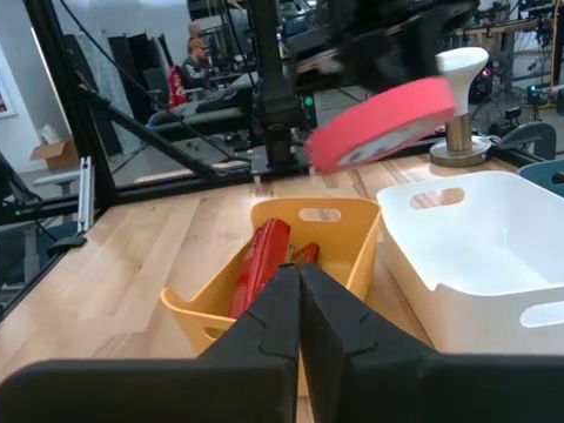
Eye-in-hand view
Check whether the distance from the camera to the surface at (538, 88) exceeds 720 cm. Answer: nope
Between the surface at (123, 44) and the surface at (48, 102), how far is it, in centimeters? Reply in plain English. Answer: As the crow flies, the surface at (48, 102) to the surface at (123, 44) is 132.8 cm.
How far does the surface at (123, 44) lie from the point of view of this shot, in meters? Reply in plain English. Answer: The surface at (123, 44) lies at roughly 4.393 m from the camera.
